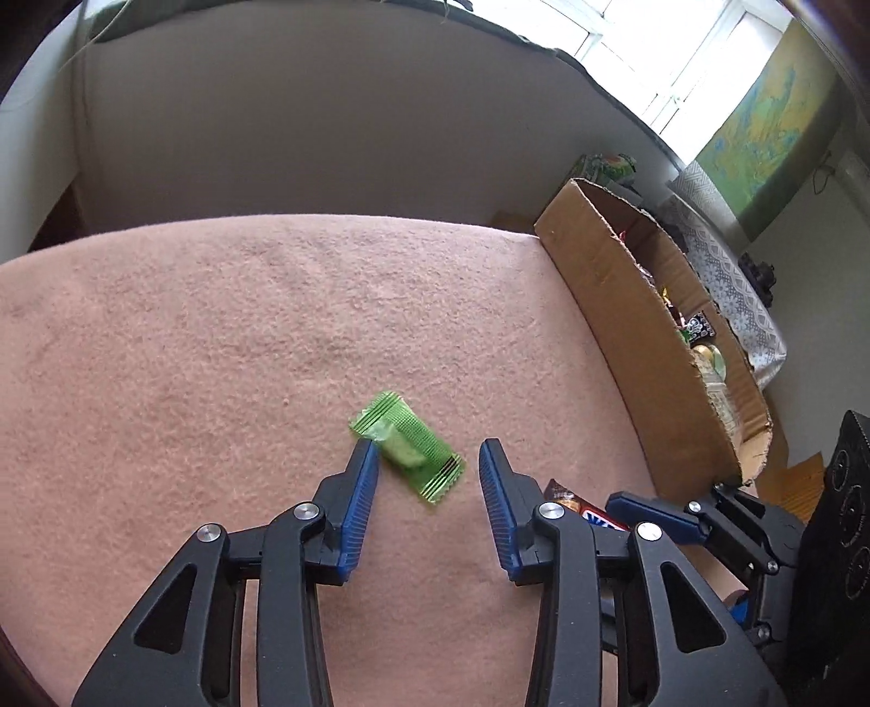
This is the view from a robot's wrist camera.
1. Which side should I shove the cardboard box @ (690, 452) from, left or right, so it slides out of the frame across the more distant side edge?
Right
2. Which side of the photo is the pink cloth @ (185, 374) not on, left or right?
Right
